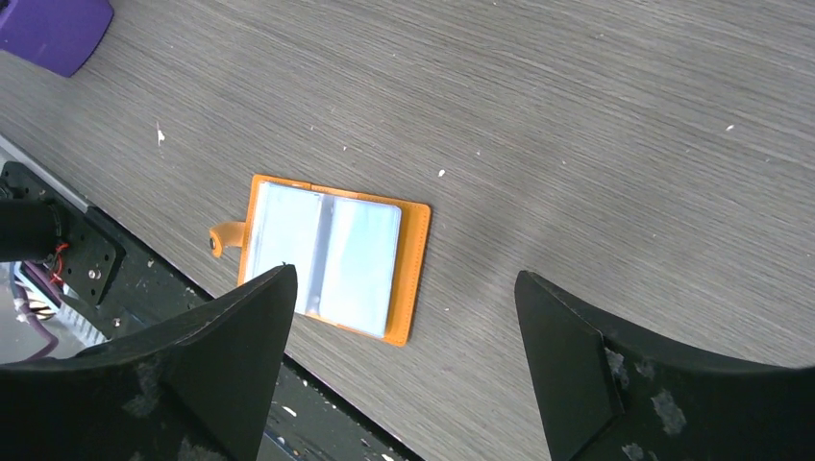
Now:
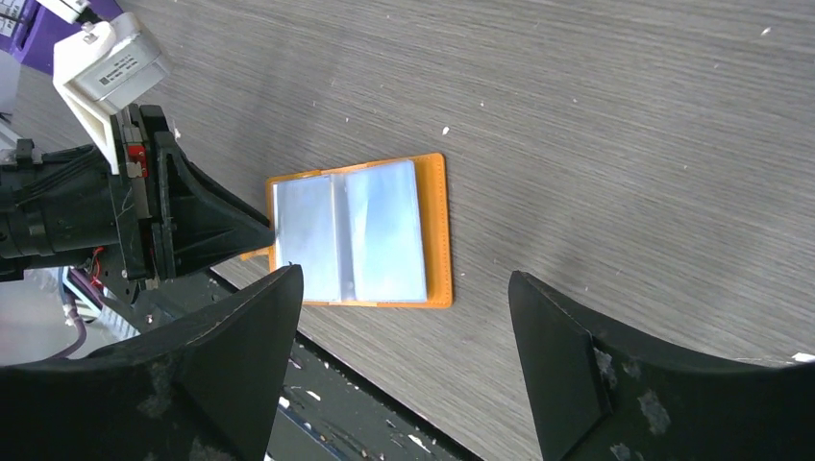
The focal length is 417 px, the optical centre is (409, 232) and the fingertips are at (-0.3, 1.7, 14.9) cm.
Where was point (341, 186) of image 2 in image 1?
[328, 207]
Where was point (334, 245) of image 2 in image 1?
[310, 259]
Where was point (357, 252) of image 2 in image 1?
[329, 271]
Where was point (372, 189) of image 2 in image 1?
[357, 221]
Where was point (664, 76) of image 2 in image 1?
[643, 152]
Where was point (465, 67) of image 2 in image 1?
[465, 116]
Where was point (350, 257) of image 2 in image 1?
[322, 274]
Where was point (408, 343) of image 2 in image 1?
[389, 369]
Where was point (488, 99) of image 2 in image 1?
[485, 149]
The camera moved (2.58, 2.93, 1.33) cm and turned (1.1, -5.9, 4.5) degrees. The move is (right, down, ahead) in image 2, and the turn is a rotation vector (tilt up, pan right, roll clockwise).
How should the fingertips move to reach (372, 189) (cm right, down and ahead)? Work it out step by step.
Match in image 1: (357, 221)
Lens distortion: small
Corrected for the turn = (357, 221) rotated by (-1.1, 5.9, -4.5) degrees = (400, 231)
Shift in y = 231 - 189 = 42 px
Pixels from centre = 231 - 232 = -1 px
Depth = (focal length * move down - pixels from centre * move ahead) / shift = (417 * 2.93 - (-1) * 1.33) / 42 = (1221.81 - (-1.33)) / 42 = 1223.14 / 42 = 29.1 cm
Right of the camera = (x - centre x) * depth / focal length = (372 - 409) * 29.1 / 417 = -2.6 cm
Down from the camera = (y - centre y) * depth / focal length = (189 - 232) * 29.1 / 417 = -3.0 cm
From the fingertips = (right, down, depth) - fingertips = (-2.6, -3.0, 29.1) - (-0.3, 1.7, 14.9) = (-2.3, -4.7, 14.2) cm
Between the fingers? no
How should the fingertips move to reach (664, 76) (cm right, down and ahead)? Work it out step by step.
Match in image 1: (643, 152)
Lens distortion: small
Corrected for the turn = (643, 152) rotated by (-1.1, 5.9, -4.5) degrees = (695, 134)
Shift in y = 134 - 76 = 58 px
Pixels from centre = 134 - 232 = -98 px
Depth = (focal length * move down - pixels from centre * move ahead) / shift = (417 * 2.93 - (-98) * 1.33) / 58 = (1221.81 - (-130.34)) / 58 = 1352.15 / 58 = 23.3 cm
Right of the camera: about 14.4 cm
Down from the camera: about -8.8 cm
From the fingertips = (right, down, depth) - fingertips = (14.4, -8.8, 23.3) - (-0.3, 1.7, 14.9) = (14.7, -10.5, 8.4) cm
Between the fingers? no
